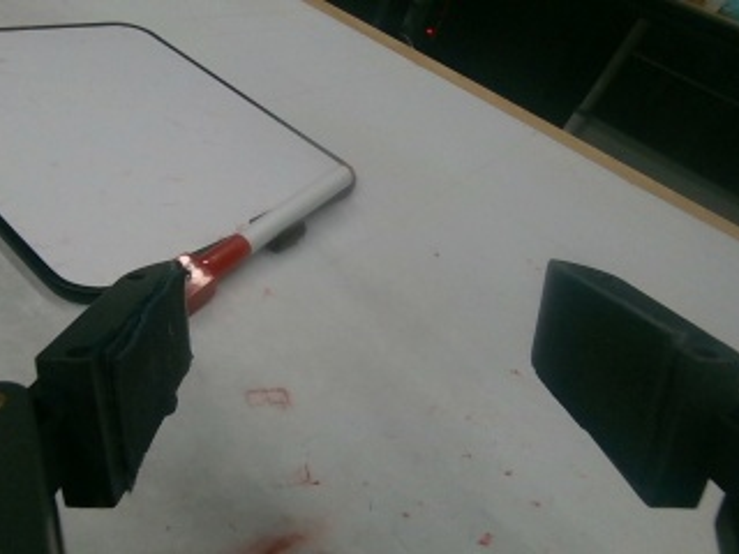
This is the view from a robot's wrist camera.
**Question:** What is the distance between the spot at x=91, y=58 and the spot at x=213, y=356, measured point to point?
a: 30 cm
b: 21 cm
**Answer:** b: 21 cm

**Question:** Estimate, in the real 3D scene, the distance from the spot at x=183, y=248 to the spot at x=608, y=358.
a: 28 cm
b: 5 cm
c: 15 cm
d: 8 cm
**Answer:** c: 15 cm

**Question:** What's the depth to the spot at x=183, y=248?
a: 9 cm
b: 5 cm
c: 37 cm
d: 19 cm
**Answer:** d: 19 cm

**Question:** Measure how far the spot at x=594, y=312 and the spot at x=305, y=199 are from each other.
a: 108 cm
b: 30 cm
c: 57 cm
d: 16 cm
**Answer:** d: 16 cm

